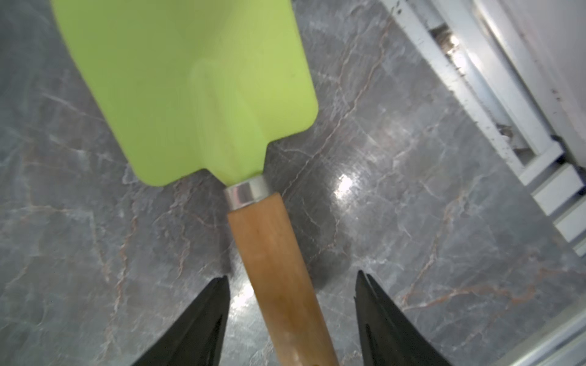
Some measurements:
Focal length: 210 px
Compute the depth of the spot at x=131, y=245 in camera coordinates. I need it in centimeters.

9.7cm

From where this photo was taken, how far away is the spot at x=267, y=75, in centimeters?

7.4cm

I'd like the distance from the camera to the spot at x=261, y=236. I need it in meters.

0.074m

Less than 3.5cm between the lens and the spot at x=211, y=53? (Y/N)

N

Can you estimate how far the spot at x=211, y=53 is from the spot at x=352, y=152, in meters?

0.066m

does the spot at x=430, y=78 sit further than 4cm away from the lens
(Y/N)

Y

